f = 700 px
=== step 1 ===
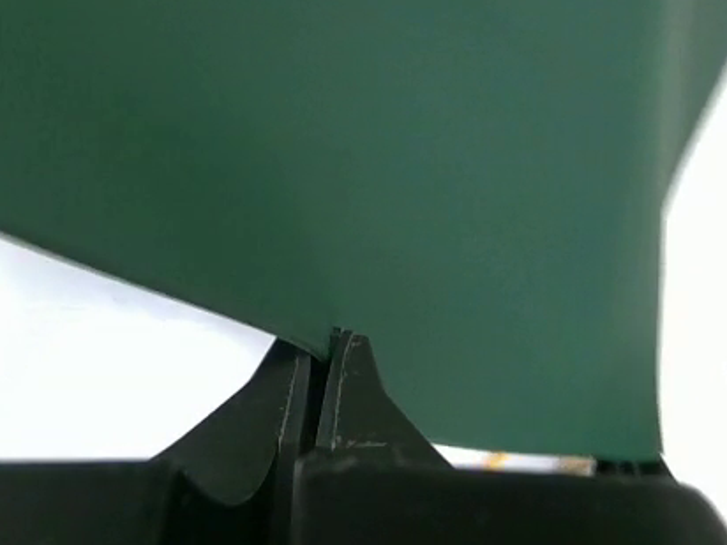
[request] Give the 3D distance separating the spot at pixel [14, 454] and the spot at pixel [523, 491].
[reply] approx. 240 mm
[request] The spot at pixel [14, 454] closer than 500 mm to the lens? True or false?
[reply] true
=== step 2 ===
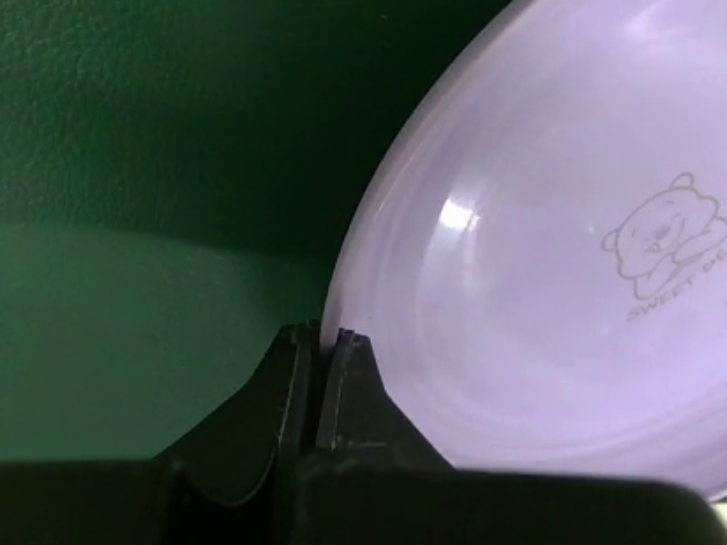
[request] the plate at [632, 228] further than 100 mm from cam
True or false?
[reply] true
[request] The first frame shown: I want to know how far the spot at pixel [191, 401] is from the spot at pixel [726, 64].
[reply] approx. 351 mm
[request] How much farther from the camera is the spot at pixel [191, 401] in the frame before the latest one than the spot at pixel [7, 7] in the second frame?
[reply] 154 mm
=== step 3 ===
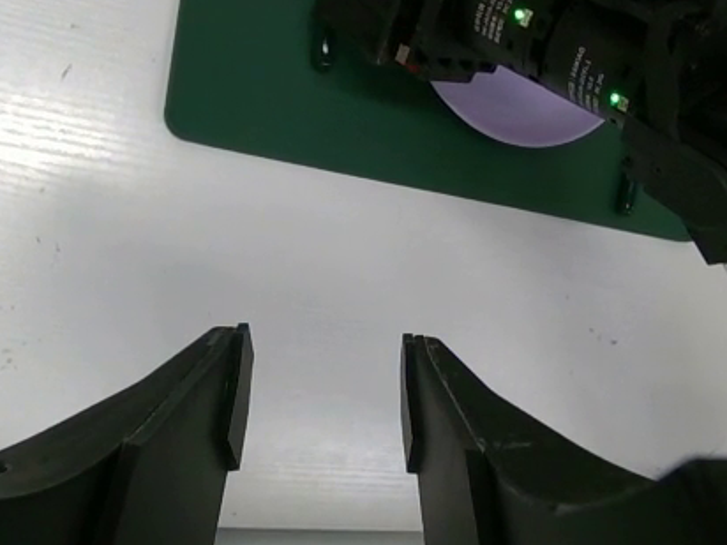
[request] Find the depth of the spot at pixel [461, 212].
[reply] approx. 504 mm
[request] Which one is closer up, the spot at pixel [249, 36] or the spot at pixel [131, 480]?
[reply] the spot at pixel [131, 480]
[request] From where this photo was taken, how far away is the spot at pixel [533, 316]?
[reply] approx. 541 mm
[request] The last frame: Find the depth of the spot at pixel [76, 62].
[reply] approx. 393 mm
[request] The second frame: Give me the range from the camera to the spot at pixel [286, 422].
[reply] approx. 93 mm
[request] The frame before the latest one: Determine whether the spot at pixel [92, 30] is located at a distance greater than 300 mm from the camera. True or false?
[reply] false
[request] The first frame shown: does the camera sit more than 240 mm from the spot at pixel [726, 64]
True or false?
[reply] true
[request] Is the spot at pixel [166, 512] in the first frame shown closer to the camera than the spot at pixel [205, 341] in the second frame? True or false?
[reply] true
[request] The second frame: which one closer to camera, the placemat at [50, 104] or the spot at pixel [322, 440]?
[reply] the spot at pixel [322, 440]
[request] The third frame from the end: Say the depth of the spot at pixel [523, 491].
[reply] approx. 33 mm
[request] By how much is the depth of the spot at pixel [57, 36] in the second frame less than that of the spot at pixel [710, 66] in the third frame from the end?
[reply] 269 mm
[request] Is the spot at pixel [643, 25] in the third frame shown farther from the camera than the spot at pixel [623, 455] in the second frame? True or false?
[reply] true
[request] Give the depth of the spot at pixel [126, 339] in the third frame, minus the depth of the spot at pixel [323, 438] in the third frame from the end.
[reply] 335 mm
